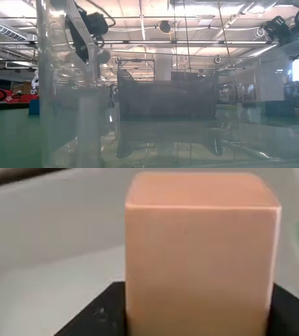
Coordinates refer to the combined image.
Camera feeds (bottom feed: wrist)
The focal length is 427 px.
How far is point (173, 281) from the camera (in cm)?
8.2
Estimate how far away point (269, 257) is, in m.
0.08
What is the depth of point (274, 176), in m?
0.18
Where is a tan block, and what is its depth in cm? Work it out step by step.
Position in the image: (197, 301)
Endpoints: (126, 311), (267, 314)
Size in the image = sqrt((267 - 126)**2 + (314 - 311)**2) = 141 px
Physical size ~ 2.8 cm
Distance = focal length * physical size / size in the image = 427 * 2.8 / 141 = 8.5 cm
